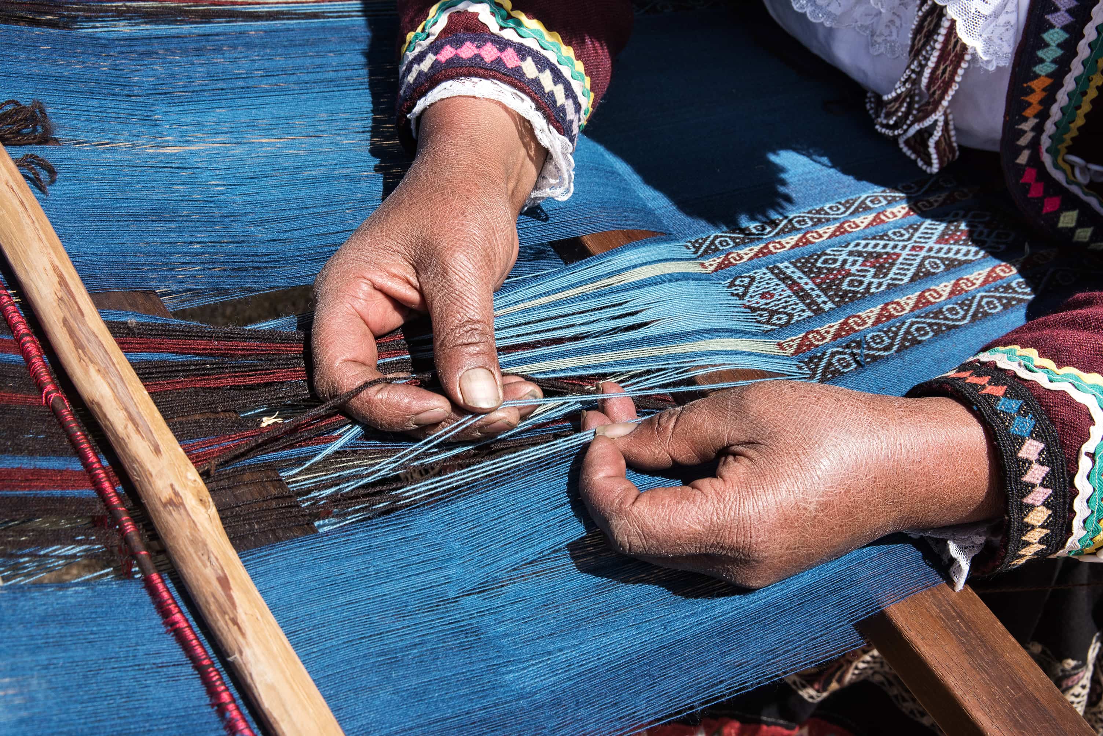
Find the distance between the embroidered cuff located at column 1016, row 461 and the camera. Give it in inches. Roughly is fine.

13 inches

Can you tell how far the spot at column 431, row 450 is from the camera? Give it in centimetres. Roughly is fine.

36 centimetres

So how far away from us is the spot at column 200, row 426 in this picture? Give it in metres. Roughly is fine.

0.35 metres

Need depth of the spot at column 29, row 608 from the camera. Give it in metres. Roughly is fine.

0.28 metres

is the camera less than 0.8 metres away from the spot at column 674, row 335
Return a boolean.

True

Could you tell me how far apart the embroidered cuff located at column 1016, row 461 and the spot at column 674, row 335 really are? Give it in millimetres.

142 millimetres

